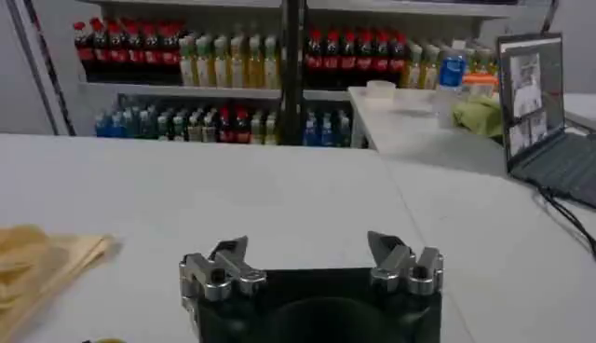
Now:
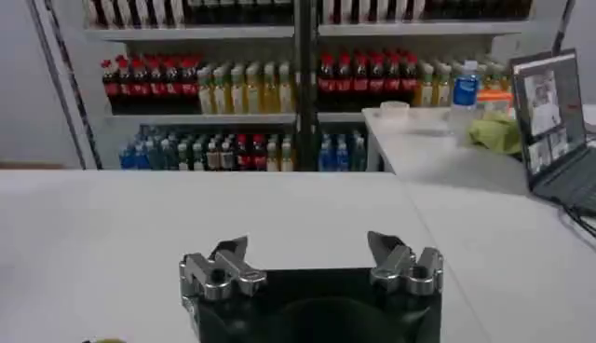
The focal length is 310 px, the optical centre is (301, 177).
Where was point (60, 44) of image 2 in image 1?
[26, 2]
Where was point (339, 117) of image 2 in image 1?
[325, 96]
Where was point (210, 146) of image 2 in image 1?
[192, 120]
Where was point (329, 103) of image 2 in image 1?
[315, 81]
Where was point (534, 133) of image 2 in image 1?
[515, 115]
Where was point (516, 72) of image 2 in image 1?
[503, 50]
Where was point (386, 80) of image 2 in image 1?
[374, 59]
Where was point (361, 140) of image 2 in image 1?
[347, 119]
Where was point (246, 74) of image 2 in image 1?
[230, 45]
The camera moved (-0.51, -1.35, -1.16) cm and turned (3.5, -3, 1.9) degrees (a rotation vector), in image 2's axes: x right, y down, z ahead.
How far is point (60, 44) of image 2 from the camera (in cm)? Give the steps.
Match in image 1: (26, 2)
Lens distortion: small
With the camera's turn undone = (26, 2) rotated by (-3.5, 3, -1.9) degrees = (56, 41)
Parallax in x = 56 - 60 = -4 px, too small to triangulate
Depth ≈ 120.4 cm
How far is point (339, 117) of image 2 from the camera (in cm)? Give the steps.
Match in image 1: (325, 96)
Lens distortion: small
With the camera's turn undone = (325, 96) rotated by (-3.5, 3, -1.9) degrees = (339, 115)
Parallax in y = 115 - 117 = -2 px, too small to triangulate
Depth ≈ 136.1 cm
